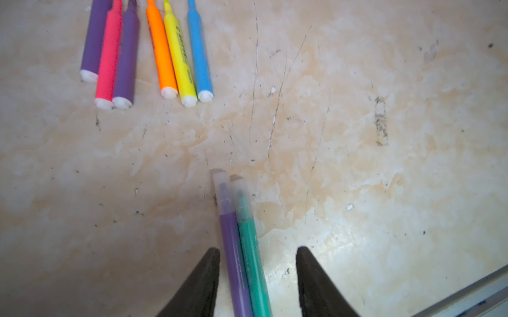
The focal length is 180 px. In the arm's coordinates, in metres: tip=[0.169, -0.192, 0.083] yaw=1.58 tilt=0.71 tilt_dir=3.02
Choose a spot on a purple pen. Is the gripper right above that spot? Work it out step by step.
Purple pen: pixel (240, 295)
Spot straight below the gripper: (249, 236)
Gap right in the picture: about -0.006 m
Gap up in the picture: about -0.042 m
Picture right, in the arm's axes = (cos(yaw), sin(yaw)) = (cos(1.58), sin(1.58)) = (-0.009, 1.000)
Picture up, in the arm's axes = (-sin(yaw), cos(yaw)) = (-1.000, -0.009)
Move = gap right * picture right + gap up * picture up = -0.006 * (-0.009, 1.000) + (-0.042) * (-1.000, -0.009) = (0.042, -0.006) m
New position = tip + move = (0.169, -0.192) + (0.042, -0.006) = (0.211, -0.198) m
Length of the move = sqrt(0.042^2 + (-0.006)^2) = 0.042 m
Lined up (within 0.02 m)? 0.042 >= 0.02, so no
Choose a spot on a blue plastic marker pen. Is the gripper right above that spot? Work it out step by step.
Blue plastic marker pen: pixel (202, 70)
Spot straight below the gripper: (249, 236)
Gap right in the picture: about -0.050 m
Gap up in the picture: about 0.149 m
Picture right, in the arm's axes = (cos(yaw), sin(yaw)) = (cos(1.58), sin(1.58)) = (-0.009, 1.000)
Picture up, in the arm's axes = (-sin(yaw), cos(yaw)) = (-1.000, -0.009)
Move = gap right * picture right + gap up * picture up = -0.050 * (-0.009, 1.000) + 0.149 * (-1.000, -0.009) = (-0.149, -0.051) m
New position = tip + move = (0.169, -0.192) + (-0.149, -0.051) = (0.020, -0.243) m
Length of the move = sqrt((-0.149)^2 + (-0.051)^2) = 0.157 m
Lined up (within 0.02 m)? 0.157 >= 0.02, so no
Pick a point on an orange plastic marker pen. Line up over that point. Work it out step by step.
Orange plastic marker pen: pixel (156, 24)
Spot straight below the gripper: (249, 236)
Gap right in the picture: about -0.099 m
Gap up in the picture: about 0.197 m
Picture right, in the arm's axes = (cos(yaw), sin(yaw)) = (cos(1.58), sin(1.58)) = (-0.009, 1.000)
Picture up, in the arm's axes = (-sin(yaw), cos(yaw)) = (-1.000, -0.009)
Move = gap right * picture right + gap up * picture up = -0.099 * (-0.009, 1.000) + 0.197 * (-1.000, -0.009) = (-0.196, -0.101) m
New position = tip + move = (0.169, -0.192) + (-0.196, -0.101) = (-0.027, -0.293) m
Length of the move = sqrt((-0.196)^2 + (-0.101)^2) = 0.220 m
Already lined up (within 0.02 m)? 0.220 >= 0.02, so no
